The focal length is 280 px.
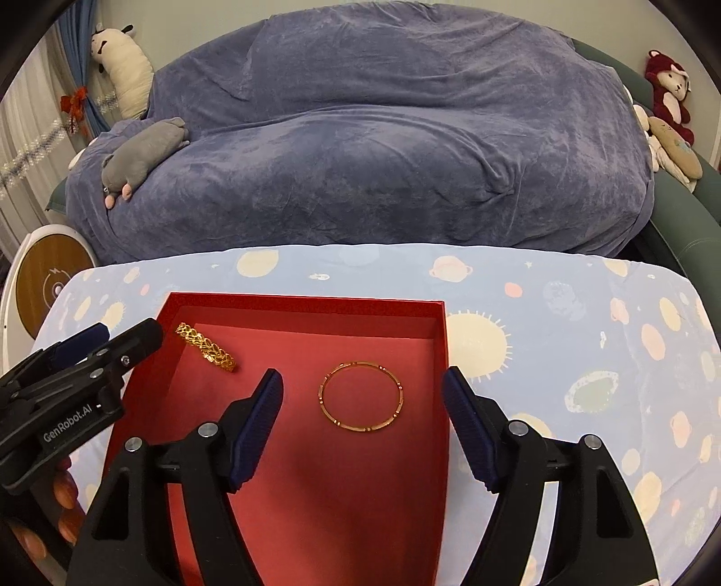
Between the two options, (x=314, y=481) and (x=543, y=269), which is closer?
(x=314, y=481)

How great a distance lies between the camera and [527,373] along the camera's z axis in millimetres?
192

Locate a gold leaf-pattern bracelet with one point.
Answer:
(206, 346)

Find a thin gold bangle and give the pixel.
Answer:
(361, 396)

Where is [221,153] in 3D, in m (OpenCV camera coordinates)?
(-0.447, -0.474, 0.711)

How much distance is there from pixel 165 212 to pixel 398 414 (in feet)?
2.912

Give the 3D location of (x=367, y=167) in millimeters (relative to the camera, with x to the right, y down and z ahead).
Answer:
(13, -321, 608)

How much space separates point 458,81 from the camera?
695 millimetres

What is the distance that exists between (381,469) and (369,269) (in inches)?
7.22

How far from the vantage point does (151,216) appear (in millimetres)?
689

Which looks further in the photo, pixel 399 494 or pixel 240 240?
pixel 240 240

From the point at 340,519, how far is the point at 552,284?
0.932 feet

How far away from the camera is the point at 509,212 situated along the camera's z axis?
63.4 centimetres

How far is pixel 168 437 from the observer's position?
0.590ft

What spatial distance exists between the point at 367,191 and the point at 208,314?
1.706 ft

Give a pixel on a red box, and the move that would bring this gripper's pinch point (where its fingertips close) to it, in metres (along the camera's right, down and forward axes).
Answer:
(307, 301), offset (-0.041, -0.038, 0.071)

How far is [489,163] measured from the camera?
0.574 meters

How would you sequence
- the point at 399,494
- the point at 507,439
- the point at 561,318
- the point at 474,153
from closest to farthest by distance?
the point at 507,439, the point at 399,494, the point at 561,318, the point at 474,153

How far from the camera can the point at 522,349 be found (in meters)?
0.205

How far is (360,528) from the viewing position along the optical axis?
5.42 inches
